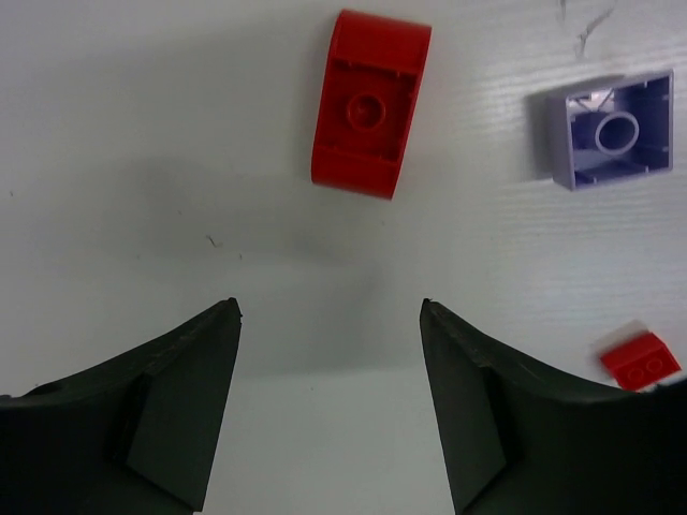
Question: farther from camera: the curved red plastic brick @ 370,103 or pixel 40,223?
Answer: pixel 40,223

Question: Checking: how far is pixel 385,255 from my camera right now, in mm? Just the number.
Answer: 181

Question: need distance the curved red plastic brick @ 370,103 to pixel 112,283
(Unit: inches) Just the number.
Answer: 6

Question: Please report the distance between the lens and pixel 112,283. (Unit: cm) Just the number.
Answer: 20

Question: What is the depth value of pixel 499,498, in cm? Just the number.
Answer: 8

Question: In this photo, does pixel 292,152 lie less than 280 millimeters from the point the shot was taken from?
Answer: Yep

